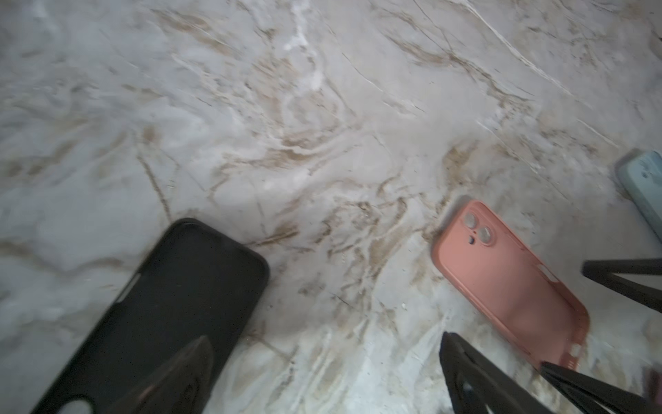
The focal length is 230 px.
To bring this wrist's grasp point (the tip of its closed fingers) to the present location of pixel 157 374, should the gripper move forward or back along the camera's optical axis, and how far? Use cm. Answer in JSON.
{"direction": "back", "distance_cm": 2.2}

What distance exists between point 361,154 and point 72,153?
0.699 feet

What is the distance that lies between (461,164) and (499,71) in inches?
5.76

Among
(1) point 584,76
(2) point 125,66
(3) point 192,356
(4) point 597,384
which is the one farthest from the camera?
(1) point 584,76

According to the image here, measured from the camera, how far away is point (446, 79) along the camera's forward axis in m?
0.259

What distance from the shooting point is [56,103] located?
0.166 meters

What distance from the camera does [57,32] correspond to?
179 millimetres

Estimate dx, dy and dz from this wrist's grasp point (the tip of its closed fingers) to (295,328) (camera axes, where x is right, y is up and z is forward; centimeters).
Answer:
(-2.1, -2.2, 7.0)

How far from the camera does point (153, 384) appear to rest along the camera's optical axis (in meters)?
0.068

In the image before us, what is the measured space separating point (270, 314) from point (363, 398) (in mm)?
84

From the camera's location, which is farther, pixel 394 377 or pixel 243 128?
pixel 243 128

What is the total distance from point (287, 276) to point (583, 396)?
0.663ft

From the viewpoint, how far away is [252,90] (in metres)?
0.203

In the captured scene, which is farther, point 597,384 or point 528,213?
point 528,213

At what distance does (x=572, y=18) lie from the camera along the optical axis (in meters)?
0.352

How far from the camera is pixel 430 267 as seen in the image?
0.199 meters

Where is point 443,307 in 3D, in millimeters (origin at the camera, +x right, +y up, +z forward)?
(96, -69, 191)

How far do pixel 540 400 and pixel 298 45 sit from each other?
361 millimetres

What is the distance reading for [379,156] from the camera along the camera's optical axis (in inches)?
8.43

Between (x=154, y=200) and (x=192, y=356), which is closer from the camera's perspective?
(x=192, y=356)

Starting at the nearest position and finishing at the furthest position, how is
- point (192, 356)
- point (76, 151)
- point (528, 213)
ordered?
point (192, 356)
point (76, 151)
point (528, 213)

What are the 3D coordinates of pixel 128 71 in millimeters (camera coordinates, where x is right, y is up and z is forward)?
(-156, 108, 184)

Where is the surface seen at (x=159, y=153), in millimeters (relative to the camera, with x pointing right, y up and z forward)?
(-124, 45, 173)

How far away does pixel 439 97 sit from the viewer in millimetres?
250

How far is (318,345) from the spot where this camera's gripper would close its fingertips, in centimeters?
7.8

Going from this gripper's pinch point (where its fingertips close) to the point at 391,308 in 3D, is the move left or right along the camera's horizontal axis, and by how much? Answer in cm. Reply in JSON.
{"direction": "right", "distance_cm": 5.2}

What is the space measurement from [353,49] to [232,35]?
0.386 feet
